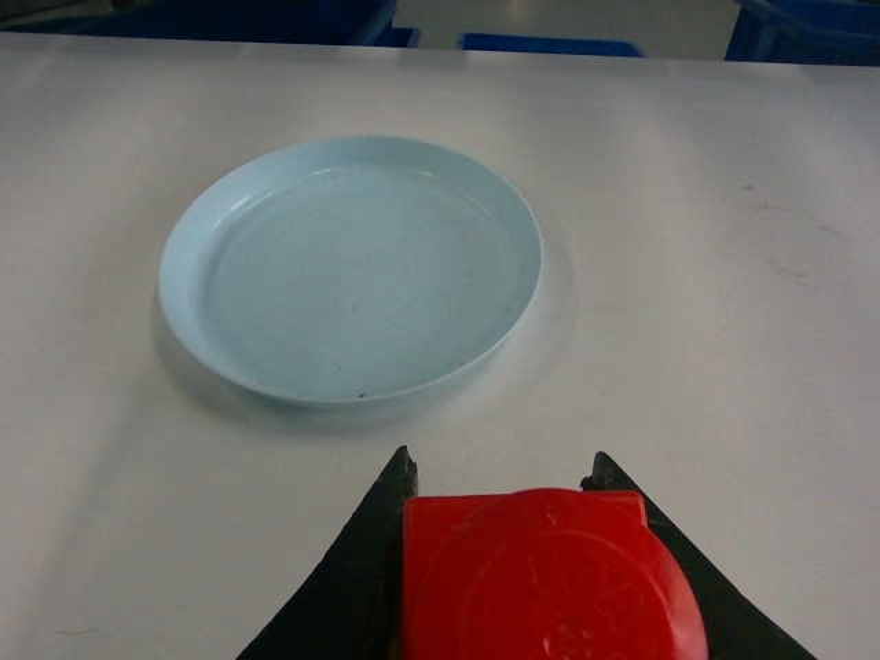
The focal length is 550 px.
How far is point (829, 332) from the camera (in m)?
0.27
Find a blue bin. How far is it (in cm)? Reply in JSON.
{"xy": [777, 30], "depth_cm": 69.8}
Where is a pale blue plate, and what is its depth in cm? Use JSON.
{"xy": [347, 268], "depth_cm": 28.4}
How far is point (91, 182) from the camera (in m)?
0.33
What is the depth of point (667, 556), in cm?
6.3
